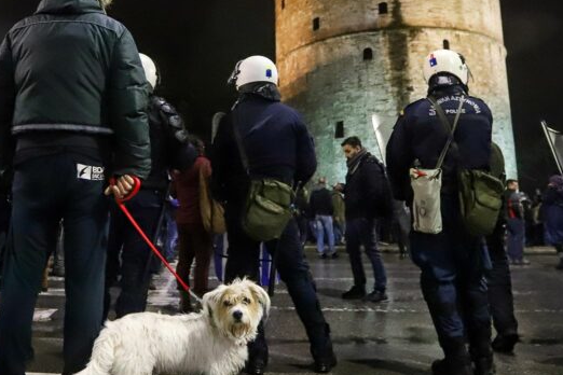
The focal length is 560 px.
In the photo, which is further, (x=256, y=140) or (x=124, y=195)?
(x=256, y=140)

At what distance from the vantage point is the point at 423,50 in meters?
33.6

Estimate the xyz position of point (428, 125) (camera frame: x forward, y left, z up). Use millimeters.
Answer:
(4180, -1024, 456)

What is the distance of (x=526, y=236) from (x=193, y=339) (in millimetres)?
21481

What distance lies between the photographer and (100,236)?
259 cm

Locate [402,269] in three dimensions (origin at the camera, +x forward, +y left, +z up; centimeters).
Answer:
(1225, -239, -162)

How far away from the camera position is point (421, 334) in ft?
17.7

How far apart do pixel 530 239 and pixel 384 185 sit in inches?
617

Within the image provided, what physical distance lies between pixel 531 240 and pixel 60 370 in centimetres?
2113

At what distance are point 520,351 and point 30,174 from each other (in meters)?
4.05

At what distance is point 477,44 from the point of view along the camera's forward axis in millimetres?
34692

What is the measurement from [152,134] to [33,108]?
1373 millimetres

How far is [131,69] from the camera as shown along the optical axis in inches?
101

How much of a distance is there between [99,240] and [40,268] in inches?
11.4

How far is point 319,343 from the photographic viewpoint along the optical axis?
3922mm

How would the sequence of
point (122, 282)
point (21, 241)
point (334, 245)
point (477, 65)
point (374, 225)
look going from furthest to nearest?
point (477, 65), point (334, 245), point (374, 225), point (122, 282), point (21, 241)

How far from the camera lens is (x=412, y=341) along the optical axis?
5.10m

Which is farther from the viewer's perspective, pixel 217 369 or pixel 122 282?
pixel 122 282

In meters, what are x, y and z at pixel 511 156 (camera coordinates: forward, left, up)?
(34.81, -12.99, 1.95)

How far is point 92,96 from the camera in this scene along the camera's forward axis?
250cm

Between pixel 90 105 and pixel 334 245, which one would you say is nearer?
pixel 90 105

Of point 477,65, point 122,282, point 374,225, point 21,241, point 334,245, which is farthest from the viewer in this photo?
point 477,65

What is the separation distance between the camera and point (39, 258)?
8.14ft
